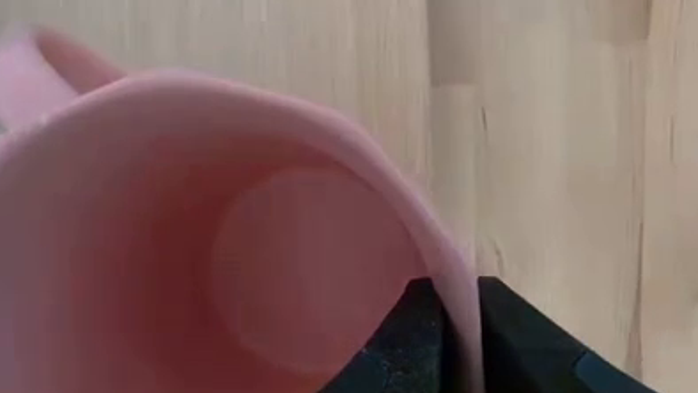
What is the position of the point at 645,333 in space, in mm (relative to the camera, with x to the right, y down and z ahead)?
(173, 80, 315)

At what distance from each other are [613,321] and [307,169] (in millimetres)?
248

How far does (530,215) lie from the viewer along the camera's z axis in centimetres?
31.8

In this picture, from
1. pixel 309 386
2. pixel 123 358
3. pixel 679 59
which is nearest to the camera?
pixel 123 358

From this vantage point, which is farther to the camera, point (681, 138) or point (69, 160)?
point (681, 138)

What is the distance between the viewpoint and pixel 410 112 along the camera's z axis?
0.180 m

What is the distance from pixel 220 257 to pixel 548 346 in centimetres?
10.5

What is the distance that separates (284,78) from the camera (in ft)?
0.611

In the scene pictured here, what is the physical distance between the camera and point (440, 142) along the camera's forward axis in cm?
32.2

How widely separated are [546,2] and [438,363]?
279 millimetres

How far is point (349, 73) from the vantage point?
0.182 meters

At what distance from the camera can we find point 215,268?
0.522 ft

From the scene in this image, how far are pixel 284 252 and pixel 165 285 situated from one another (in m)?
0.031

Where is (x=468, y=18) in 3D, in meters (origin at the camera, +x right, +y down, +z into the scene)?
(0.066, -0.098, 0.310)

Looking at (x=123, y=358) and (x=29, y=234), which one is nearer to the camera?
(x=29, y=234)

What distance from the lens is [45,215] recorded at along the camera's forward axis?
111 mm

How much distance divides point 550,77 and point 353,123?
0.570 feet

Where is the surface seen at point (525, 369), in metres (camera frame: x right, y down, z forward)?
(0.022, 0.022, 0.069)

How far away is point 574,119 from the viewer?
1.002ft

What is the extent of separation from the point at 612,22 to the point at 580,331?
0.176 meters

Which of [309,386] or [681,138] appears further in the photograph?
[681,138]

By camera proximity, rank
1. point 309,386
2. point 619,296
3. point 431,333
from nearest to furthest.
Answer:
point 431,333, point 309,386, point 619,296

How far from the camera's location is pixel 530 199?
0.316m
